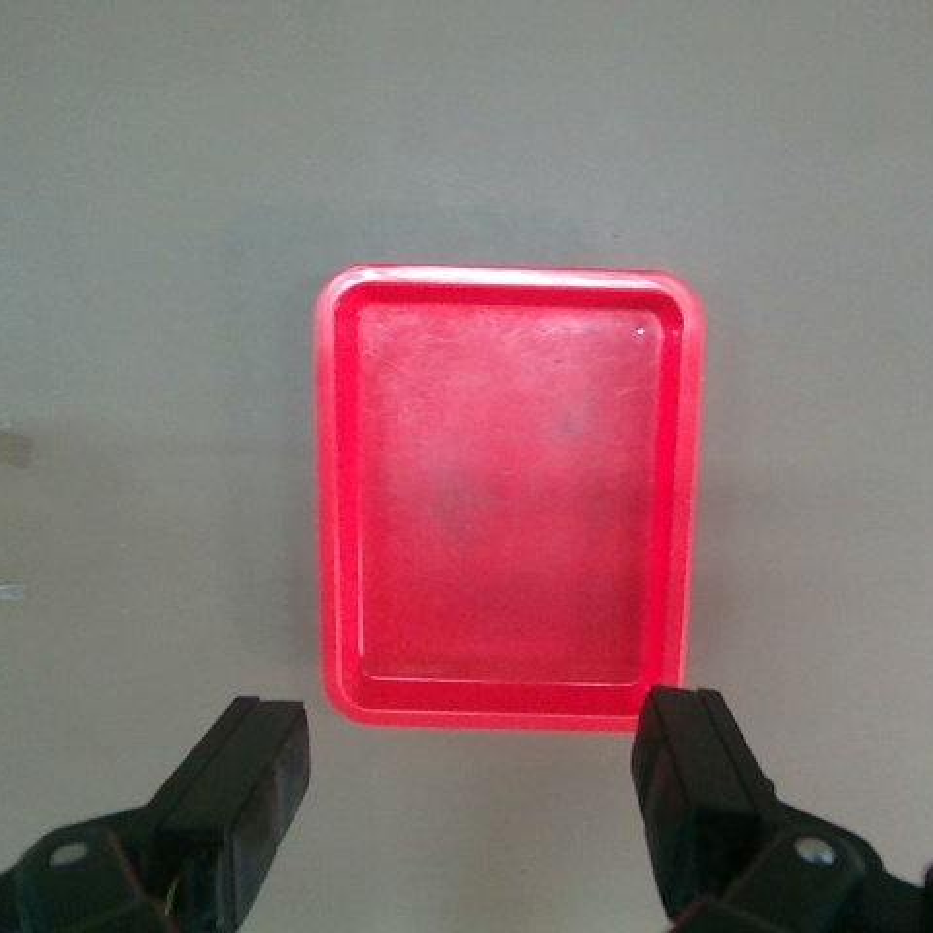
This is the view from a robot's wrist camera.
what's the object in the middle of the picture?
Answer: a red tray
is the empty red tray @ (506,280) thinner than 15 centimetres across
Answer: No
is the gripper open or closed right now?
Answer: the gripper is open.
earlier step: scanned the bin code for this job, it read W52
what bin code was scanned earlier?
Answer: W52
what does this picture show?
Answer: an empty red tray sits on a plain grey surface, with two black gripper fingers reaching in from the bottom.
